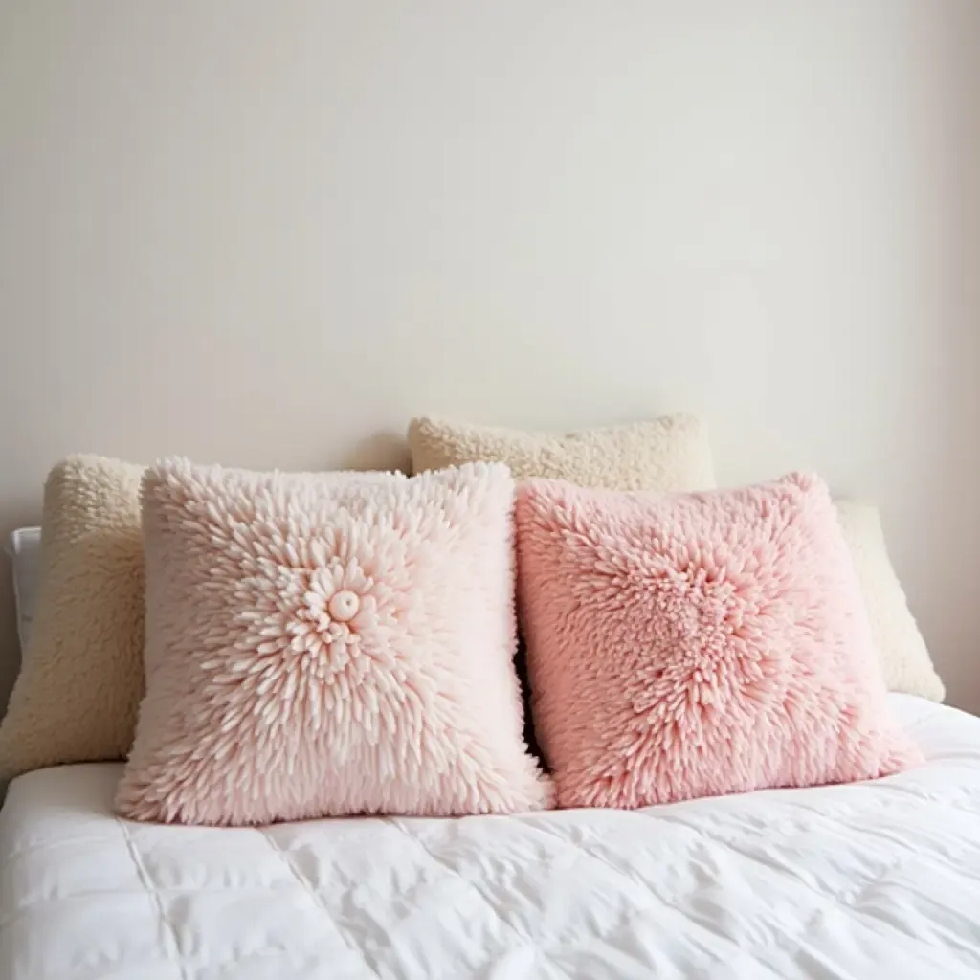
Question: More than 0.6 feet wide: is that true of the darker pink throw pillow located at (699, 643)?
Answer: Yep.

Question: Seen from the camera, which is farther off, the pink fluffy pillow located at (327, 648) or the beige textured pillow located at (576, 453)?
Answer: The beige textured pillow.

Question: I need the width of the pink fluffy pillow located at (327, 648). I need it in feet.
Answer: 1.4 feet.

